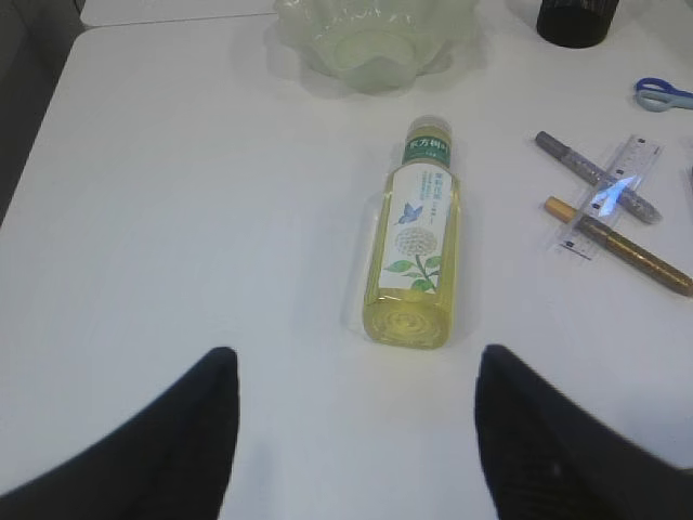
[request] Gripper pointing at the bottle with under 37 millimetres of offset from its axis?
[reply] no
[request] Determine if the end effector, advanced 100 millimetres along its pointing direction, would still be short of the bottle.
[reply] yes
